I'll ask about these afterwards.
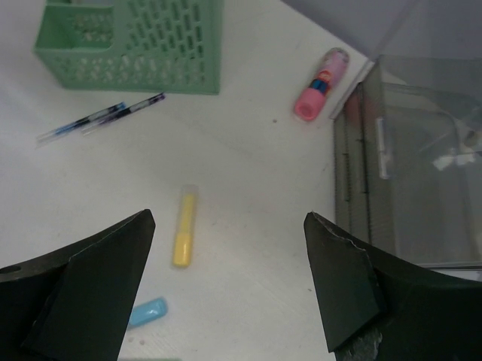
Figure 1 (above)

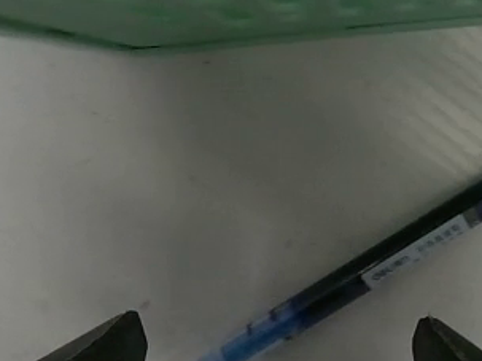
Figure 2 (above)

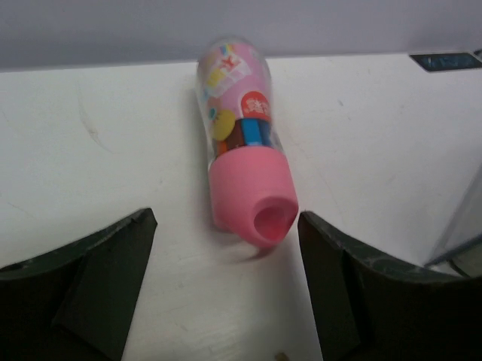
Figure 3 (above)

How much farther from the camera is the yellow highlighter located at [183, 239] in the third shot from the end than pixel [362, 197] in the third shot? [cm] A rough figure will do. 22
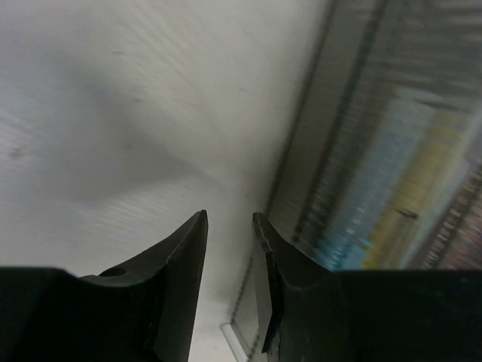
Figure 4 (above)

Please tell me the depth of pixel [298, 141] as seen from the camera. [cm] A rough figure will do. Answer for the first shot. 48
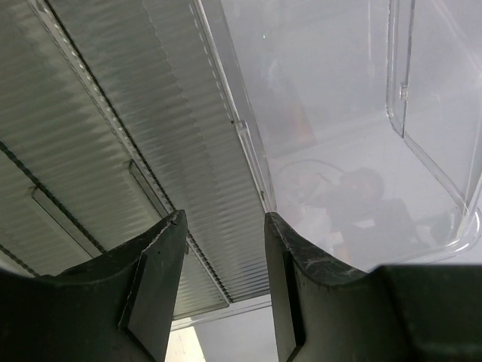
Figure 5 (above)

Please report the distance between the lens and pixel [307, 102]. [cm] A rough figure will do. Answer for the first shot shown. 46
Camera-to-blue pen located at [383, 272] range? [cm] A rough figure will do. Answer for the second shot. 16
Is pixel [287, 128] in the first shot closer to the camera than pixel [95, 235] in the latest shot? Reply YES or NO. NO
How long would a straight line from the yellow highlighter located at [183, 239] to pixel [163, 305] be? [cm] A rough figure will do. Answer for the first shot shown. 9
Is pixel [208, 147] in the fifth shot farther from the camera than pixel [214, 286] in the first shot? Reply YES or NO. NO
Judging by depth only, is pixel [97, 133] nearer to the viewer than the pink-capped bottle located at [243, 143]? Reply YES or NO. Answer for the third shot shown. NO
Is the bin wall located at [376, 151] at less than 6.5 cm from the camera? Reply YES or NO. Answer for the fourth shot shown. NO
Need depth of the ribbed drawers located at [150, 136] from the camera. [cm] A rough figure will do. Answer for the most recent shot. 14
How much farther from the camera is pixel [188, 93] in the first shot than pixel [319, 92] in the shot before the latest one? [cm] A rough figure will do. 32
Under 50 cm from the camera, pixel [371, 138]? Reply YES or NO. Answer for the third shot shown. YES
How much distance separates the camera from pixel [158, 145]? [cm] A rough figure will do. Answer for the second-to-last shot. 16
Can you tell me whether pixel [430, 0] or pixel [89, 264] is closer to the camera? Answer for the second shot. pixel [430, 0]
